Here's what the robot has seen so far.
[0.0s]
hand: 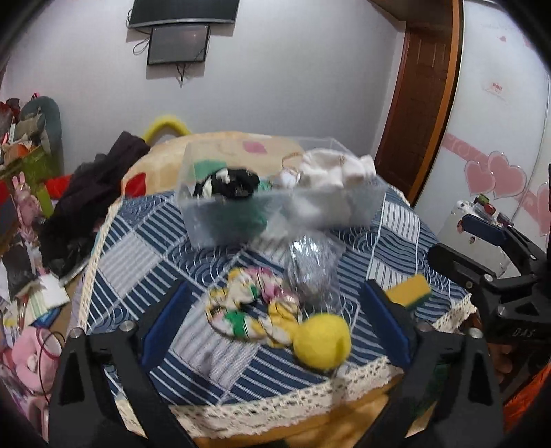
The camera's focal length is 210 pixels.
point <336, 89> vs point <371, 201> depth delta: 129.4 cm
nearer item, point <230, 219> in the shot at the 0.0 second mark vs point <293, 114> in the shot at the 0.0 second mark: point <230, 219> in the shot at the 0.0 second mark
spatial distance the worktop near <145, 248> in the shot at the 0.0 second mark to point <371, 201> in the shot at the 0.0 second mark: 29.2 cm
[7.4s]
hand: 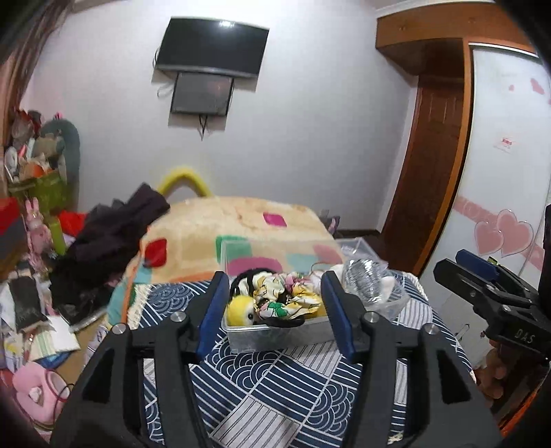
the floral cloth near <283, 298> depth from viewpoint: 23.6 cm
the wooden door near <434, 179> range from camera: 158.2 cm
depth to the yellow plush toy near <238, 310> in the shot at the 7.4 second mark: 22.7 cm
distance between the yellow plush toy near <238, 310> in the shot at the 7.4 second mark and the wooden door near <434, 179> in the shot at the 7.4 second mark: 212.0 cm
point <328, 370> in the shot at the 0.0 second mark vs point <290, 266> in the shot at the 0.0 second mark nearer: point <328, 370> in the shot at the 0.0 second mark
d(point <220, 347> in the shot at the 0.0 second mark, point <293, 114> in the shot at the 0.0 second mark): 174.7 cm
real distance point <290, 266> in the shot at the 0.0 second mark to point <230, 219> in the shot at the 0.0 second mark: 7.8 cm
